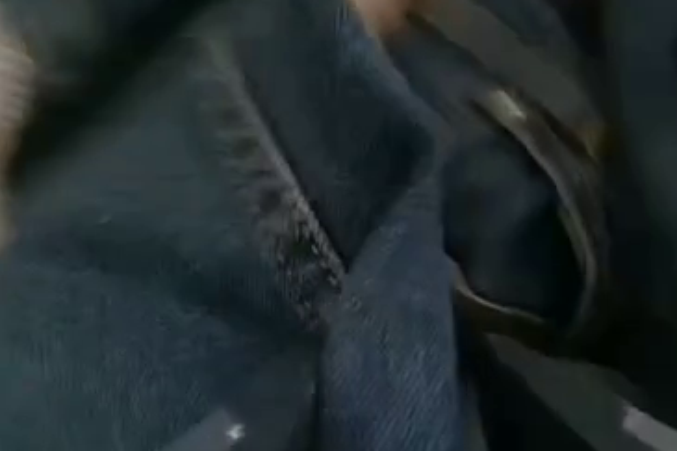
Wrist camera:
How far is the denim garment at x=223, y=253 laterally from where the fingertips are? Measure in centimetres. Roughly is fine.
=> left by 4 centimetres
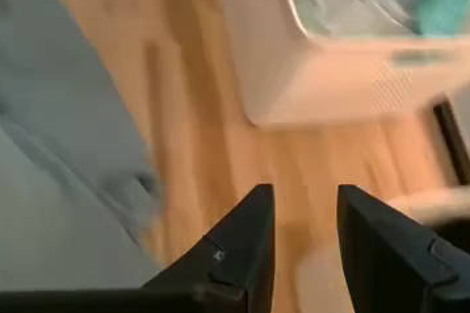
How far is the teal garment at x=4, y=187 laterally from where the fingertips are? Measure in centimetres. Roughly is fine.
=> left by 25 centimetres
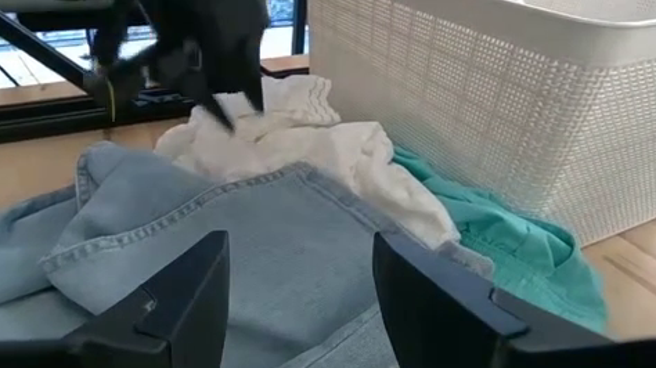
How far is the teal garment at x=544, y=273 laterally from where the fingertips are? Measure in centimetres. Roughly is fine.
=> right by 17 centimetres
